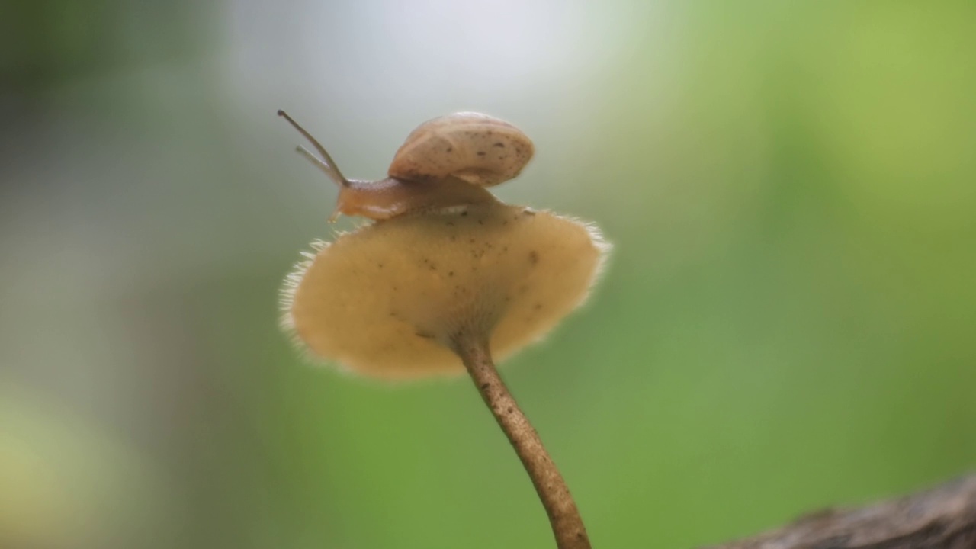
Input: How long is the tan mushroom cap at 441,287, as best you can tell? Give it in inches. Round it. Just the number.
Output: 1
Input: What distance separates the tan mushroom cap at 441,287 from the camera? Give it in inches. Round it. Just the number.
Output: 3
